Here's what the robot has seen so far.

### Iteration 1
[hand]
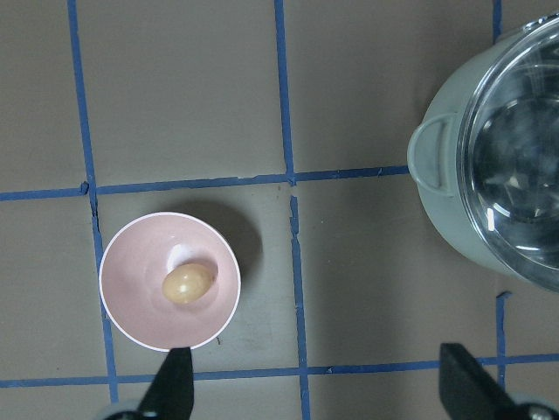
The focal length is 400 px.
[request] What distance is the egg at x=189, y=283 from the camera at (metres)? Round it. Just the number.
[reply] 0.45
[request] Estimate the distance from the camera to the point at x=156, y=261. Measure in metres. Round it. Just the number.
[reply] 0.48

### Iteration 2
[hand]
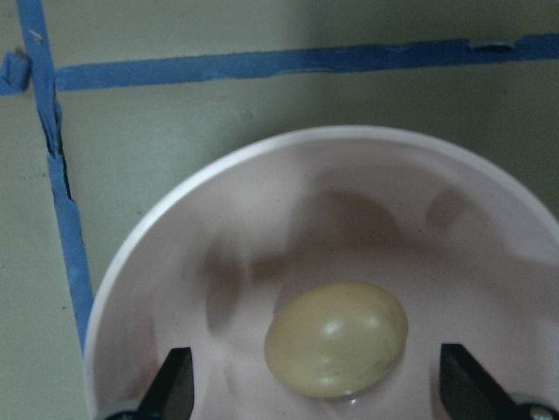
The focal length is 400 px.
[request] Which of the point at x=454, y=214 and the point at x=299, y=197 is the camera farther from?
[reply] point at x=299, y=197
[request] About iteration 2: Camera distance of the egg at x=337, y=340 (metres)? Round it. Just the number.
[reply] 0.15
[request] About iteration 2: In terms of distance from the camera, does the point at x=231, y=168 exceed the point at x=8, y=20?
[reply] No.
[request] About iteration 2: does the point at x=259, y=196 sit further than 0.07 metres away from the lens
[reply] Yes.
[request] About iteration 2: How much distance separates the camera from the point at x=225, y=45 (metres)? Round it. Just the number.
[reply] 0.16
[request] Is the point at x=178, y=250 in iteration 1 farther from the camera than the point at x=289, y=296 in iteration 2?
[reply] Yes.
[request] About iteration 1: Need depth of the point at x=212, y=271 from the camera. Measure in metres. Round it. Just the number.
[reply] 0.48
